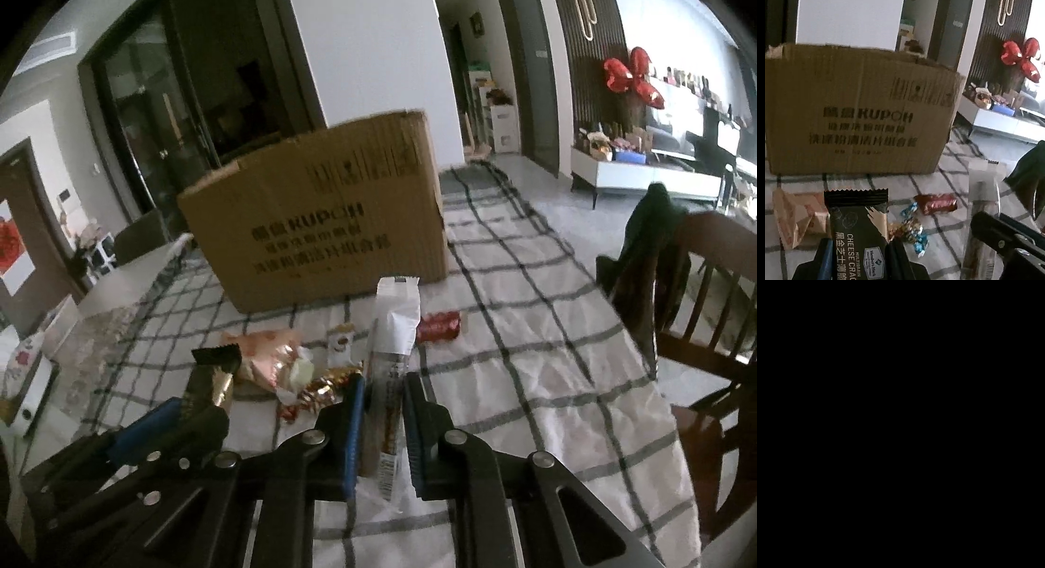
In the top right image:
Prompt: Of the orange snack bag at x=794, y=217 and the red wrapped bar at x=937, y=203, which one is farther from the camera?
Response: the red wrapped bar

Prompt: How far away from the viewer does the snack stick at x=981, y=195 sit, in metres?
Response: 0.174 metres

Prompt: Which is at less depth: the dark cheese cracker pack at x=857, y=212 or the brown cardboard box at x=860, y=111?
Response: the dark cheese cracker pack

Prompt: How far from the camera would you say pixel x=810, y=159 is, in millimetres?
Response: 252 millimetres

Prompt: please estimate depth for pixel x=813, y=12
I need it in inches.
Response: 42.2 inches

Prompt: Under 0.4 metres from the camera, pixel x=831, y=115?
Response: yes

